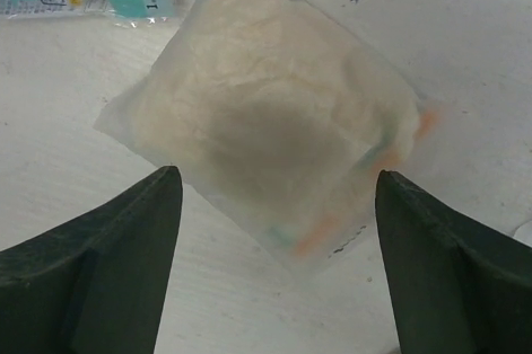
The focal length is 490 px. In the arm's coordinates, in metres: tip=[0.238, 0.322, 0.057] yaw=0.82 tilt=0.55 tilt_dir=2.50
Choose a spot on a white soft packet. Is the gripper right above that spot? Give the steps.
White soft packet: pixel (271, 106)
Going straight down, the gripper lands at: (282, 146)
Gap right in the image ≈ -0.004 m
Gap up in the image ≈ 0.016 m
Image right, in the arm's axes = (cos(yaw), sin(yaw)) = (cos(0.82), sin(0.82)) = (0.682, 0.731)
Image up, in the arm's axes = (-sin(yaw), cos(yaw)) = (-0.731, 0.682)
Move = gap right × image right + gap up × image up = -0.004 × (0.682, 0.731) + 0.016 × (-0.731, 0.682) = (-0.014, 0.008) m
Goal = tip + move = (0.238, 0.322) + (-0.014, 0.008) = (0.224, 0.330) m
Length of the move = √((-0.014)² + 0.008²) = 0.016 m
Lined up (within 0.02 m)? 0.016 < 0.02, so yes
